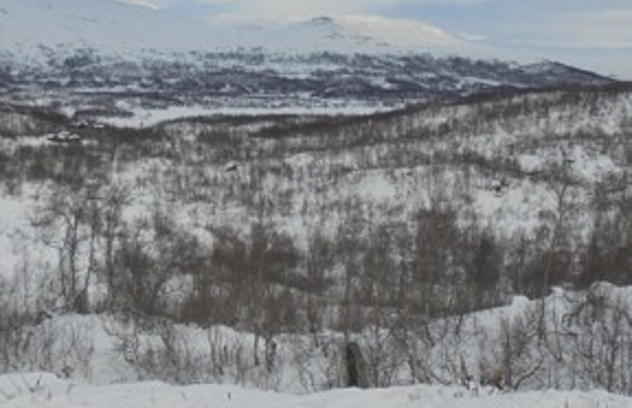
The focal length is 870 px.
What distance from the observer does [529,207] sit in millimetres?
60289

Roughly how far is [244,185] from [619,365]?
43593 millimetres

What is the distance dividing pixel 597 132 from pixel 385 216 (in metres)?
26.4

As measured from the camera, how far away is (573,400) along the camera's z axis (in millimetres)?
11411

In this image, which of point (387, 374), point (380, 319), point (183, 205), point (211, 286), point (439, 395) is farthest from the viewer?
point (183, 205)

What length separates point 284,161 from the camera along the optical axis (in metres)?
79.4

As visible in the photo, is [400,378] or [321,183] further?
[321,183]

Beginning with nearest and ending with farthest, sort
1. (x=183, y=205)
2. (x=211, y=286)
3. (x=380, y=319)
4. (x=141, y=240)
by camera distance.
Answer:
(x=380, y=319)
(x=211, y=286)
(x=141, y=240)
(x=183, y=205)

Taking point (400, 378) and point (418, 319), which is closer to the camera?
point (400, 378)

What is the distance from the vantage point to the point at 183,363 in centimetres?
2615

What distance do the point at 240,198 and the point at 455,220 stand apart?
1573 centimetres

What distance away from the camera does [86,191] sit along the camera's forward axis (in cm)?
6114

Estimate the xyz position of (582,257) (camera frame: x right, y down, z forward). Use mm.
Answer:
(13307, 2648, 46644)

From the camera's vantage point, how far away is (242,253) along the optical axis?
4340 cm

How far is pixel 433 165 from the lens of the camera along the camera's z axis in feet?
228

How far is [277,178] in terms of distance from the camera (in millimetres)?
71180

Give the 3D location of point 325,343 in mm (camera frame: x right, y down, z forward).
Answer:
(262, 4326, 27825)

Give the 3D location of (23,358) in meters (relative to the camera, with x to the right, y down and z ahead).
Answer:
(-8.90, 4.74, 26.03)

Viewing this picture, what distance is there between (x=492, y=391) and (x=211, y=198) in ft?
169

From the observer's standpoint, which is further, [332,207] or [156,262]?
[332,207]

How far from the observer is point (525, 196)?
6219cm

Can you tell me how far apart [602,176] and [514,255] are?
22471mm

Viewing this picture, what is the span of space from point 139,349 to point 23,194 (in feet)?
122
